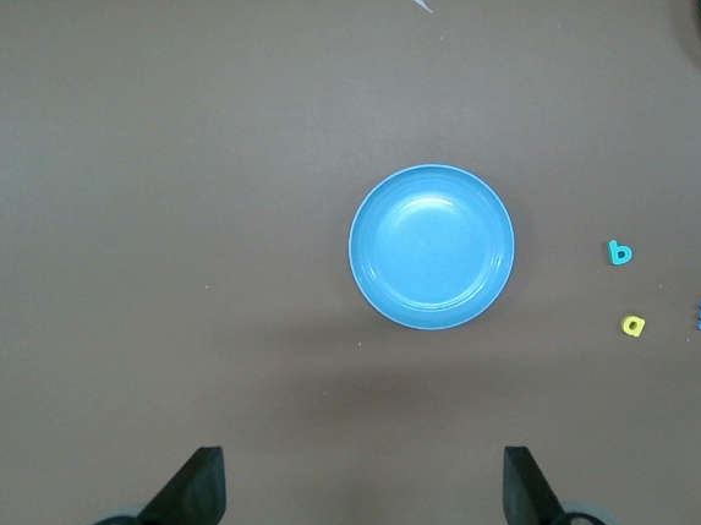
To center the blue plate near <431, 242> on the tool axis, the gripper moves 0.053 m right and 0.069 m up.
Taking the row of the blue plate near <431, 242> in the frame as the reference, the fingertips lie below it.
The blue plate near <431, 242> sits 0.579 m from the camera.
